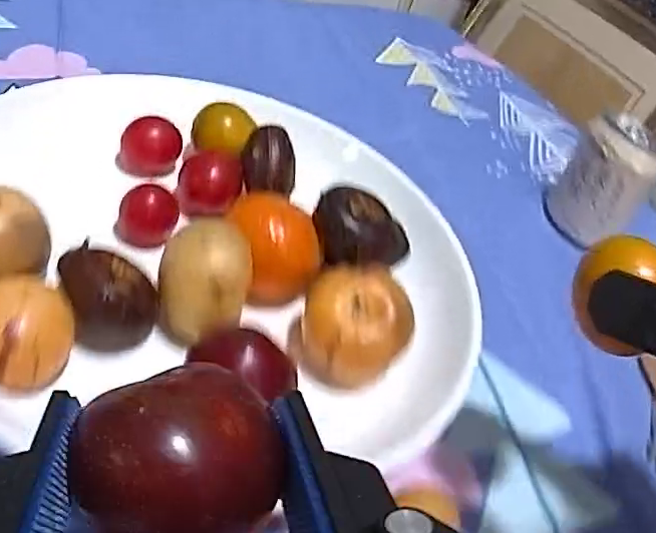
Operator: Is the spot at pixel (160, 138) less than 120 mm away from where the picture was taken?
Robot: no
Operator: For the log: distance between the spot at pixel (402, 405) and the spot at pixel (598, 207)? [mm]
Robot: 253
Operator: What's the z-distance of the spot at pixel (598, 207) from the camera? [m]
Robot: 0.405
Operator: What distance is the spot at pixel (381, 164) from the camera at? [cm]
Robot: 33.4
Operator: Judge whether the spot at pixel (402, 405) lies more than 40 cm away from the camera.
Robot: no
